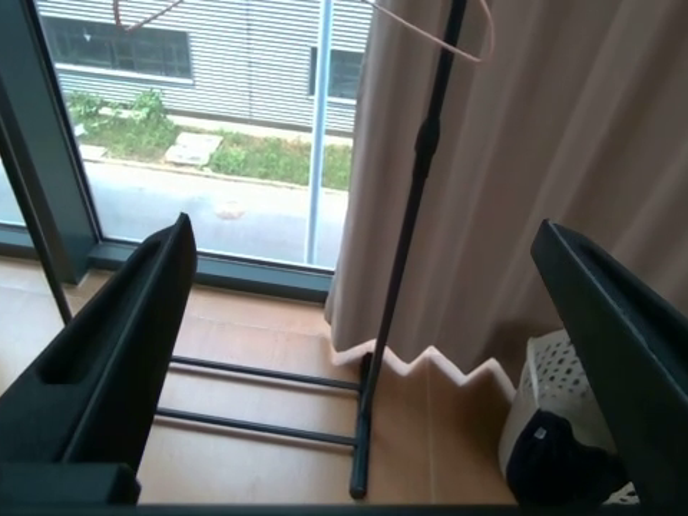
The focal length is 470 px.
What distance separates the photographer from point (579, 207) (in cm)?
92.8

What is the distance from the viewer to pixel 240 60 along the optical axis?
3.642ft

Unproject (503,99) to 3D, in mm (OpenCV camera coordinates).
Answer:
(285, -282, 829)

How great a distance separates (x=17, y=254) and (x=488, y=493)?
1545 millimetres

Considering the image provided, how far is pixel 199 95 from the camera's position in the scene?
3.877ft

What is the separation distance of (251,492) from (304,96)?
95.1cm

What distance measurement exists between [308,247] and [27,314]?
841 mm

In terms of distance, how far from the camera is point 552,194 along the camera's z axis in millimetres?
930

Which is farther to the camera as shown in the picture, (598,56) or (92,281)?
(92,281)

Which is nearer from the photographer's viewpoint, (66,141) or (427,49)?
(427,49)

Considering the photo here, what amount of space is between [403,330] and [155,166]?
0.857m

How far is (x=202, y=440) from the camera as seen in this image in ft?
3.609

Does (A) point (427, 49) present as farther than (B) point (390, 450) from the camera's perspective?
No

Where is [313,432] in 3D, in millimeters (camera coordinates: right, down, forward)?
(-76, 432, 1147)

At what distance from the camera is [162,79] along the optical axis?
3.809 ft

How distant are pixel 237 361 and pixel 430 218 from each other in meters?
0.653

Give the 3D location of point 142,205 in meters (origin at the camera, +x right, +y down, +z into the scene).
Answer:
(-0.628, -0.164, 1.423)

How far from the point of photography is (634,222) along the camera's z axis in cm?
93.2

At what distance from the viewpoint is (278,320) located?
1.384 meters

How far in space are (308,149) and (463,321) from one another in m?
0.619

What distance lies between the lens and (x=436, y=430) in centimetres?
120.9
